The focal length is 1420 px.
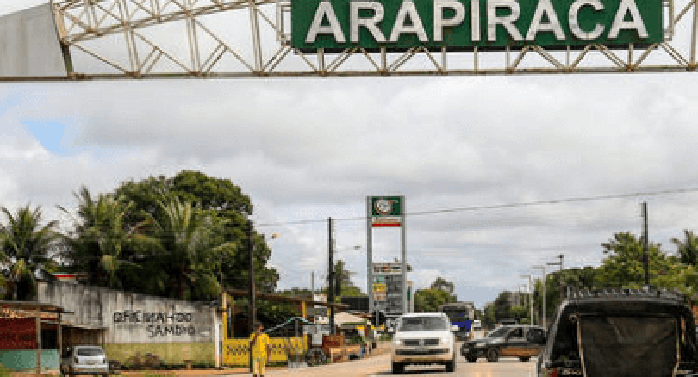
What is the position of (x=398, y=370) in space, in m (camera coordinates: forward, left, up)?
(48.44, -1.71, -6.26)

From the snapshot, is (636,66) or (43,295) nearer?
(636,66)

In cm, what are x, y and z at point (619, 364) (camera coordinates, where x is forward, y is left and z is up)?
(1709, -330, -214)

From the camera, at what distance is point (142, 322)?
69800mm

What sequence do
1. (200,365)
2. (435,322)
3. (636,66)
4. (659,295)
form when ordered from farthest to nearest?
(200,365) → (435,322) → (636,66) → (659,295)

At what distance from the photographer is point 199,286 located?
78560mm

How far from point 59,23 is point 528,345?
44.4m

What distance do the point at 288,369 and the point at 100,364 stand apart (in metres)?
11.2

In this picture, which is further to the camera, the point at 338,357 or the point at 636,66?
the point at 338,357

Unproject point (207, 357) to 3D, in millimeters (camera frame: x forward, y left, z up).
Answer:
(68687, 6780, -8133)

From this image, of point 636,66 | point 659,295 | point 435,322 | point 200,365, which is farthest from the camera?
point 200,365

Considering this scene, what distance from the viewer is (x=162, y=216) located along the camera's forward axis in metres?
78.5

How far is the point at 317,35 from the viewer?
919 inches

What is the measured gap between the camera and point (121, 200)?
7722 centimetres

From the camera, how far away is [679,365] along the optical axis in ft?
56.0

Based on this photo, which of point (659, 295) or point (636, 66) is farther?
point (636, 66)

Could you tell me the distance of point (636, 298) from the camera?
57.3 ft

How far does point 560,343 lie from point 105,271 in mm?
58811

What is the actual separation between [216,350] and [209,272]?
1181 centimetres

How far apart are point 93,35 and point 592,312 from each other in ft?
33.5

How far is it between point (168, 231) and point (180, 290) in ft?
11.8

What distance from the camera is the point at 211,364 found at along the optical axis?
225 ft

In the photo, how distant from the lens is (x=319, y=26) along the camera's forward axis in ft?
76.5
